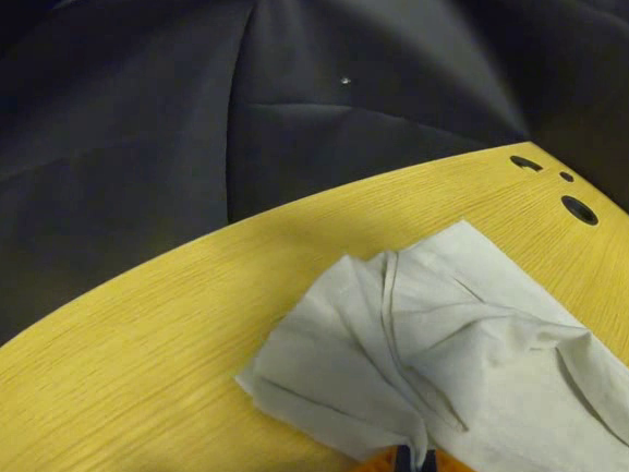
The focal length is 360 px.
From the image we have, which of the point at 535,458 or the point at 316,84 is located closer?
the point at 535,458

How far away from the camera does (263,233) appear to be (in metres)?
0.231

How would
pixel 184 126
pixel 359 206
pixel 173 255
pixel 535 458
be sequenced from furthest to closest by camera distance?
pixel 184 126, pixel 359 206, pixel 173 255, pixel 535 458

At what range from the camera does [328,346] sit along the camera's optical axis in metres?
0.161

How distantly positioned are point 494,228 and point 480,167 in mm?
130

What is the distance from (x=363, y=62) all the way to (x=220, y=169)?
0.908 feet

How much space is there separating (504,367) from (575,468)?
0.080 m

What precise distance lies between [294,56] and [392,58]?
0.470 feet

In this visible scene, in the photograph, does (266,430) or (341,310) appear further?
(341,310)

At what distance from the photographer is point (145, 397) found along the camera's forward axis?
137mm

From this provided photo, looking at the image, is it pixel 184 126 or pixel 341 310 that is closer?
pixel 341 310

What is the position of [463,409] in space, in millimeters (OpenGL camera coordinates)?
(67, -92, -133)

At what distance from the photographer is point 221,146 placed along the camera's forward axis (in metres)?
0.508

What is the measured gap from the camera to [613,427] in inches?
4.65

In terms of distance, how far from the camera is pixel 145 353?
0.504 feet

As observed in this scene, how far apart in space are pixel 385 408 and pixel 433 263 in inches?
4.66

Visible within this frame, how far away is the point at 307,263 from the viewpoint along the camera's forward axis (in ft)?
0.703

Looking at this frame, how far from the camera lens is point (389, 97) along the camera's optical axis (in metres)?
0.495

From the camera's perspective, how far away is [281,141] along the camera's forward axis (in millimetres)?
524

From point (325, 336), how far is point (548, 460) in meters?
0.139

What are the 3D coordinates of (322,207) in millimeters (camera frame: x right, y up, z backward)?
(5, 24, -257)

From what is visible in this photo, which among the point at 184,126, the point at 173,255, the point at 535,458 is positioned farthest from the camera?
the point at 184,126

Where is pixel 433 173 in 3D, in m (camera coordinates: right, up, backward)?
(0.110, 0.071, -0.319)
